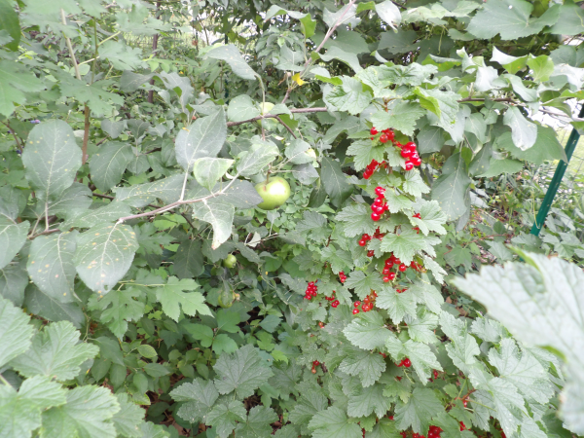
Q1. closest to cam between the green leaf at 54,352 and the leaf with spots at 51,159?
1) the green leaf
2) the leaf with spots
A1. 1

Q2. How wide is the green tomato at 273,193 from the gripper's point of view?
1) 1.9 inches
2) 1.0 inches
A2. 1

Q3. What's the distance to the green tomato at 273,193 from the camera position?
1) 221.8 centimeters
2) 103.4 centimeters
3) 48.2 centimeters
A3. 3

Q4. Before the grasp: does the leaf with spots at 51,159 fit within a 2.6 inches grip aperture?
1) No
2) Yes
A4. 2

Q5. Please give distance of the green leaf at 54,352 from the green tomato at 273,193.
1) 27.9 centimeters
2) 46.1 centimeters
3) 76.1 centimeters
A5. 1

